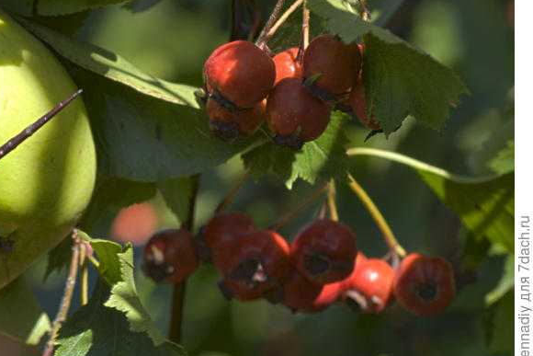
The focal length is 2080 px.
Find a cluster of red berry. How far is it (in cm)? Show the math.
Position in the image: (300, 266)
Endpoints: (147, 246), (454, 288)
Span in the image = √((454 − 147)² + (288 − 246)²) = 310 px
Physical span ≈ 6.3 cm
Distance = focal length × physical span / span in the image = 2080 × 6.3 / 310 = 42.3 cm
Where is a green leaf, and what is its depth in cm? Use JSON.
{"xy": [382, 54], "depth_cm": 35.6}
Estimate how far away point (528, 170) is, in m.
0.410
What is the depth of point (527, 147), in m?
0.407
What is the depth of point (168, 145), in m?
0.396
